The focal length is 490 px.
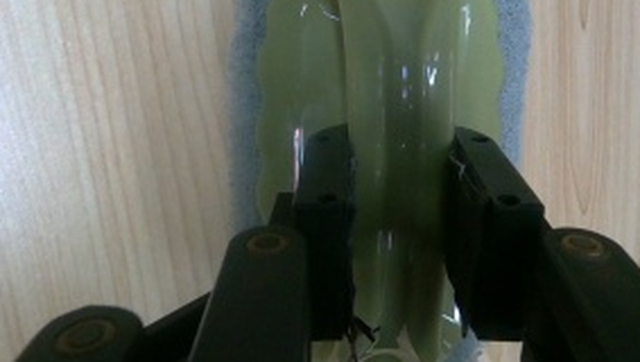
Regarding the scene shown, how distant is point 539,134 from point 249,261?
20.5cm

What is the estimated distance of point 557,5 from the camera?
0.22 m

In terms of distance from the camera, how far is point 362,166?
3.81 inches

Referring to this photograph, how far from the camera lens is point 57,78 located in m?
0.15

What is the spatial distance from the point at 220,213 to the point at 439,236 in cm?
10.4

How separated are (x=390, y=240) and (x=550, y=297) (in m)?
0.04

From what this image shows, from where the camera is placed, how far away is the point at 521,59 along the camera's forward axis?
143 millimetres

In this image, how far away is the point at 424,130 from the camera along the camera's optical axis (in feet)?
0.31

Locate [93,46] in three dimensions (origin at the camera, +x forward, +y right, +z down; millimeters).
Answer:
(155, -71, -42)

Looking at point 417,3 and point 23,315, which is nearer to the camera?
point 417,3

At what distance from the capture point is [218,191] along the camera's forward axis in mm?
180

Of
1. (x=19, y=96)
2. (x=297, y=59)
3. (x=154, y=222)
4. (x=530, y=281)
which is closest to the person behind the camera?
(x=530, y=281)

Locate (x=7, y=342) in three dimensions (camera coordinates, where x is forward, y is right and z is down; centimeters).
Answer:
(16.6, -10.0, 5.2)

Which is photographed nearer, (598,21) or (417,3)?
(417,3)

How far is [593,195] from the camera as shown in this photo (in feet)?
0.85

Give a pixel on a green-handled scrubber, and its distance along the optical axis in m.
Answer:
(378, 80), 0.094 m

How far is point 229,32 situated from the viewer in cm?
16.9
